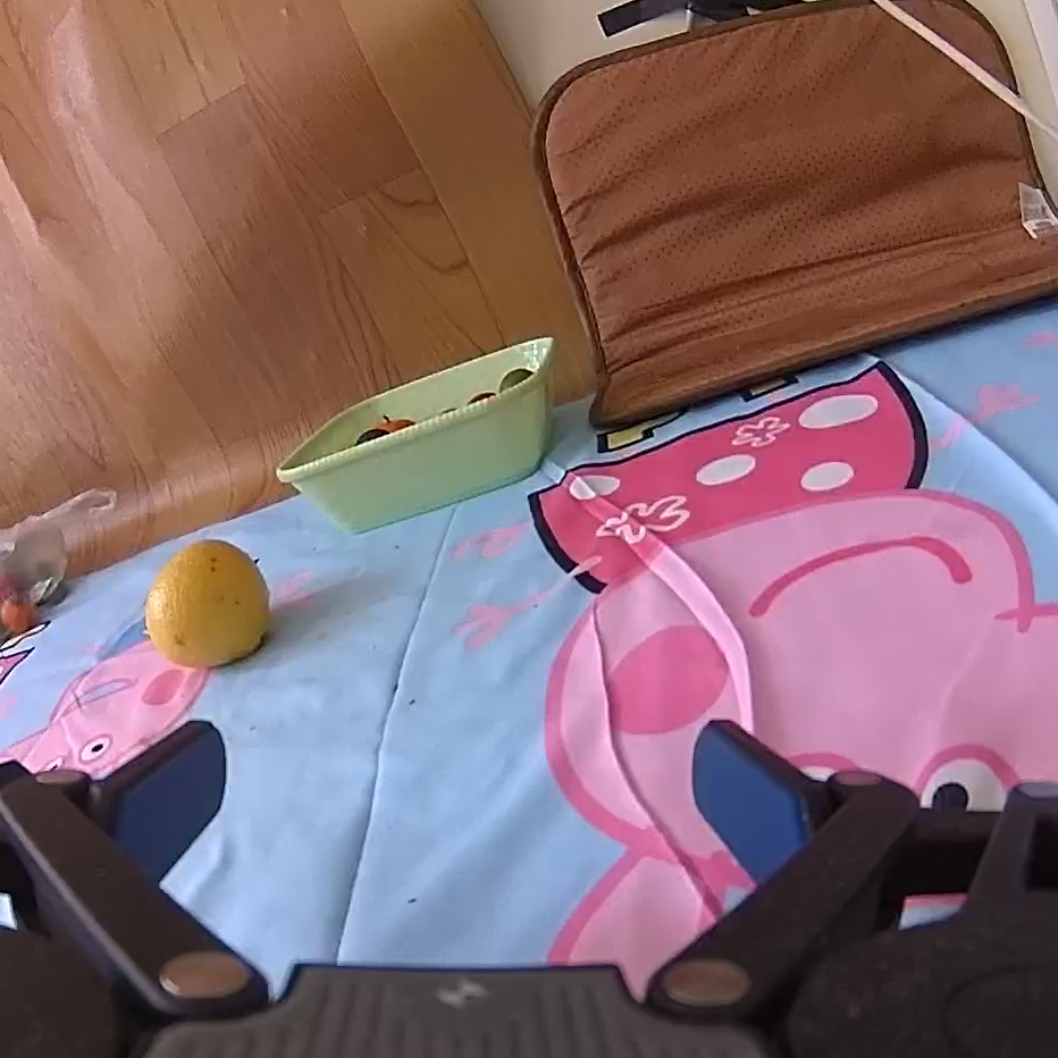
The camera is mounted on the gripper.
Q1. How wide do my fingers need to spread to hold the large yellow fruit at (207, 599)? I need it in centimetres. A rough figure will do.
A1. 6

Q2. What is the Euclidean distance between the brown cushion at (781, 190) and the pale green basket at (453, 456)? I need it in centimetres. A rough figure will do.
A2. 31

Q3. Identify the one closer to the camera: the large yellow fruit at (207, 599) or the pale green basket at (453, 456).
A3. large yellow fruit

